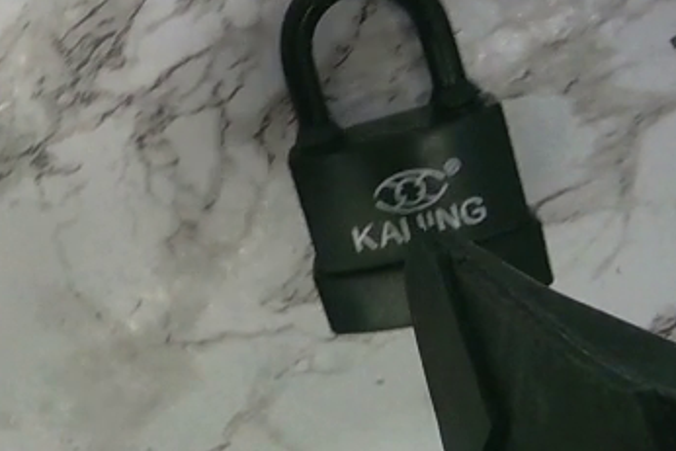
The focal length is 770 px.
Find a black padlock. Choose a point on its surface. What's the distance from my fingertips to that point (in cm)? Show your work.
Where the fingertips would meet: pixel (196, 252), depth ≈ 14.9 cm
Black padlock: pixel (426, 166), depth ≈ 17.9 cm
Forward = object depth - fingertip depth = 17.9 - 14.9 = 3.0 cm
Right of the fingertips ≈ 5.2 cm
Down from the fingertips ≈ -1.6 cm
Total distance = √(forward² + right² + down²) = √(3.0² + 5.2² + (-1.6)²) = 6.2 cm
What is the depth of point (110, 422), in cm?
24.3
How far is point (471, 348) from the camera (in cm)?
11.6
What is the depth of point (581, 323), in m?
0.095
